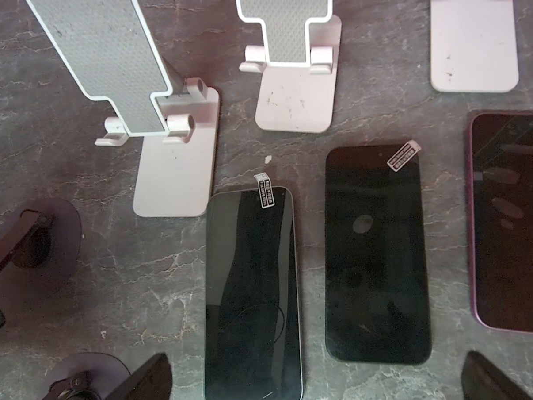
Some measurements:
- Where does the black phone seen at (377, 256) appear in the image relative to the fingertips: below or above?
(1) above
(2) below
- 1
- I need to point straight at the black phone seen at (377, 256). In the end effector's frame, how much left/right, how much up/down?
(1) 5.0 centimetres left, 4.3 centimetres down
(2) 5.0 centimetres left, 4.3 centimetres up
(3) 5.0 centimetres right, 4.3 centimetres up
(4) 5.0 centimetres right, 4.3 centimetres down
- 4
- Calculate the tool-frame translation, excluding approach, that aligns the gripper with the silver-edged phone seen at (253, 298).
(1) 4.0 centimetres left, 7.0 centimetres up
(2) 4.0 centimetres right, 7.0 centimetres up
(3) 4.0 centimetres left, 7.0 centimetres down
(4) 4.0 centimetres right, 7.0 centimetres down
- 3
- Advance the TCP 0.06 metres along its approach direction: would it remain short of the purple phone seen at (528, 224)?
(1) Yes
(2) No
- 1
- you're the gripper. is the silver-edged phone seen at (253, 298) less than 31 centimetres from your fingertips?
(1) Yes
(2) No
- 1
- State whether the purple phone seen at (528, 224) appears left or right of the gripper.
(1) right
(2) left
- 1
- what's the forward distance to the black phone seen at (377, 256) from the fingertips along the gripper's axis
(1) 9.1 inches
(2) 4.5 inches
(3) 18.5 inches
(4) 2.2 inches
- 2
